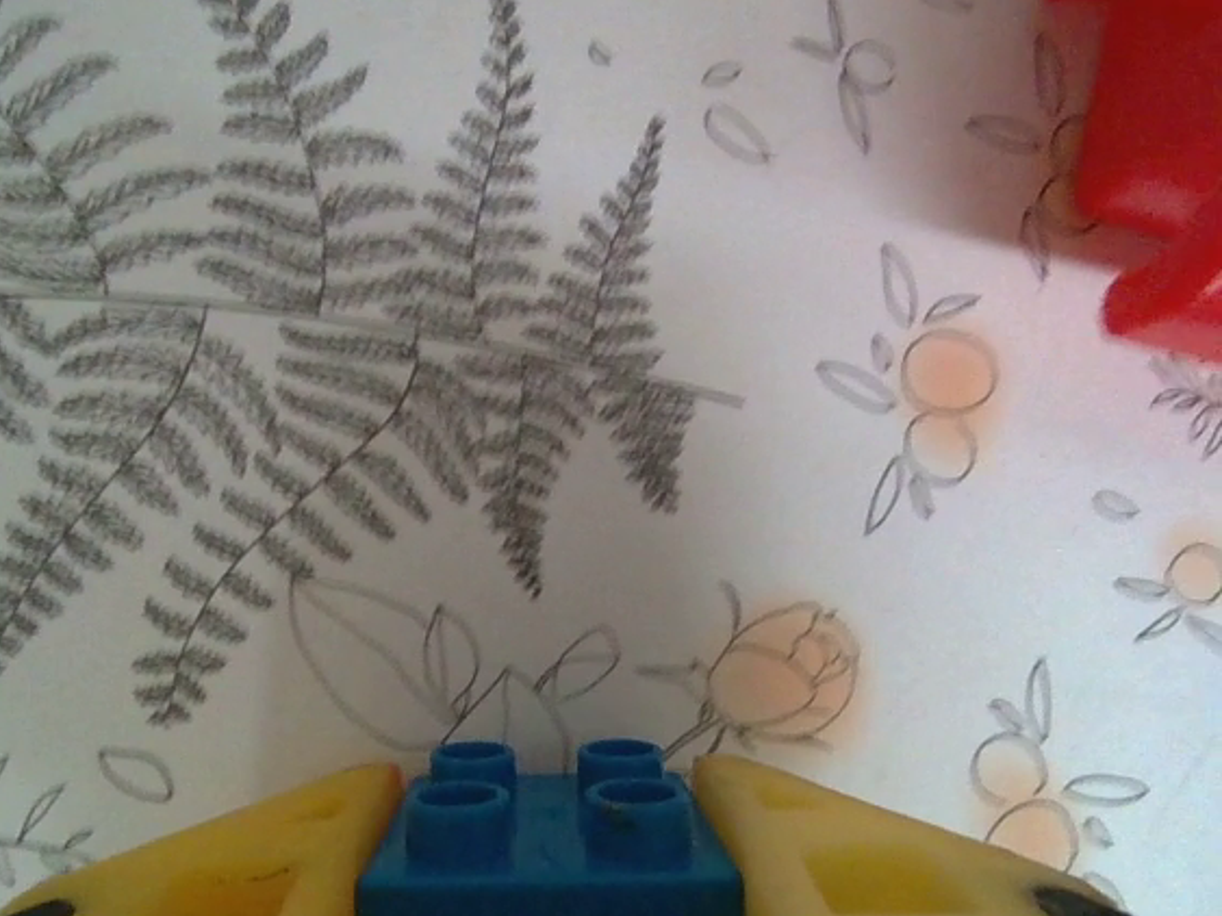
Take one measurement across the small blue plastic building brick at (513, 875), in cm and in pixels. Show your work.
Physical size ≈ 3.3 cm
Edges: (363, 875), (739, 875)
Apparent size = 739 - 363 = 376 px
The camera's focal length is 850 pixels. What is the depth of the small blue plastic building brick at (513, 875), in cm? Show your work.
Distance from the camera = focal length · physical size / apparent size = 850 · 3.3 / 376 = 7.5 cm
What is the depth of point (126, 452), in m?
0.10
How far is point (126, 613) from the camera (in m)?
0.10
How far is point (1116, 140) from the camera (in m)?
0.10
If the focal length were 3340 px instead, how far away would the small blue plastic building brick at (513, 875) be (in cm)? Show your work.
Distance from the camera = focal length · physical size / apparent size = 3340 · 3.3 / 376 = 29.3 cm
